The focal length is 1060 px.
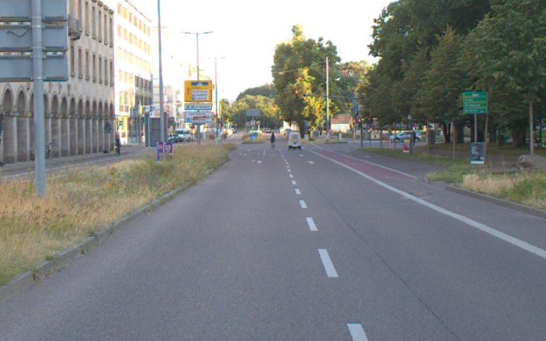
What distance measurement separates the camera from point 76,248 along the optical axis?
13551mm

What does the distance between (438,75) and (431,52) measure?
1354 cm

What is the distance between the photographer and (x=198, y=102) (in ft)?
249

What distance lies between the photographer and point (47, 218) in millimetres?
17541

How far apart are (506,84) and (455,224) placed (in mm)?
24204

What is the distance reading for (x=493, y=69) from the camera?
1690 inches

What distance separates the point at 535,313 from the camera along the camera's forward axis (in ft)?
31.7

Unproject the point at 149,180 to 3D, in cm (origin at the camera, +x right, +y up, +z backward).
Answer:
(-318, -26, -2721)

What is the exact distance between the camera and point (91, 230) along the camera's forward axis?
15409 millimetres

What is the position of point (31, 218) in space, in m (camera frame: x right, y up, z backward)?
(-3.88, -0.74, -17.02)

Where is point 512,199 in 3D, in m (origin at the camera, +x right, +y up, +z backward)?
(5.77, -0.68, -25.63)

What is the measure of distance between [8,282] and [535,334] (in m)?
4.89

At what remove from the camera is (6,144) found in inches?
2650

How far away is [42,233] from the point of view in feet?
49.3

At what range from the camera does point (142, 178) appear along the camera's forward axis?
29.2 m
